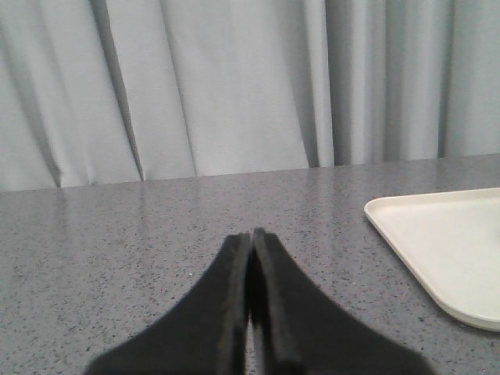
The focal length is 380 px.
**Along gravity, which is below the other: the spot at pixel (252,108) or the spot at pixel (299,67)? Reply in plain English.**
It's the spot at pixel (252,108).

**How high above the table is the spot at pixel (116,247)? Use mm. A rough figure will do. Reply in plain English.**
Its height is 0 millimetres.

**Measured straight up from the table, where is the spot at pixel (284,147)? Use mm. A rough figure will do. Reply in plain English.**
Its height is 37 millimetres.

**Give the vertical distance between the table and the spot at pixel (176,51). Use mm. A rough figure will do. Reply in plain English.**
It's 201 millimetres up.

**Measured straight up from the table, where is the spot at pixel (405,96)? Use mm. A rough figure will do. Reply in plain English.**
Its height is 101 millimetres.

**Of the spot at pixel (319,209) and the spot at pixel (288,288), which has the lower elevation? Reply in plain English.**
It's the spot at pixel (319,209).

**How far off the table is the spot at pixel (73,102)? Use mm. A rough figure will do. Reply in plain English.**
Its height is 138 millimetres.

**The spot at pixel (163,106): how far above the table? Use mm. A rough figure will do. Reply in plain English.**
It's 121 millimetres up.

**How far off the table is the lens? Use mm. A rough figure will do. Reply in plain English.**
It's 174 millimetres up.

